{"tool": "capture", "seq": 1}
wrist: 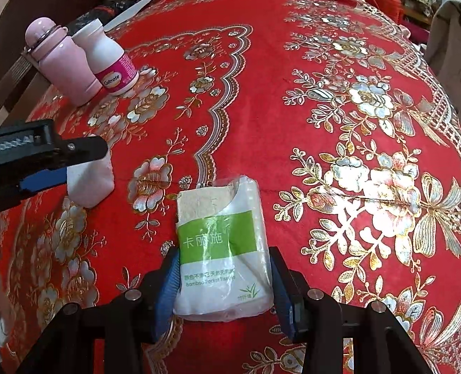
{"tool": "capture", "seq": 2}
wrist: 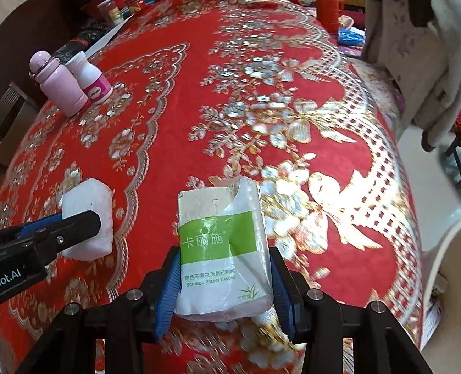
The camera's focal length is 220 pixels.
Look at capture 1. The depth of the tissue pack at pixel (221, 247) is 10.8 centimeters.
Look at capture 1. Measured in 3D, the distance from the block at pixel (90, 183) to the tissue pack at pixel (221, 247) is 12.2 centimeters.
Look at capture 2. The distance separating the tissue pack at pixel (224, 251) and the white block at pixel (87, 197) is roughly 11.8 centimeters.
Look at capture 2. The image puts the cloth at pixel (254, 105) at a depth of 23.6 centimeters.
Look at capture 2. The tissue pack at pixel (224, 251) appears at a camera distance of 10.7 centimeters.
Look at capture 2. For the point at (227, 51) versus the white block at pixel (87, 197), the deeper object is the point at (227, 51).
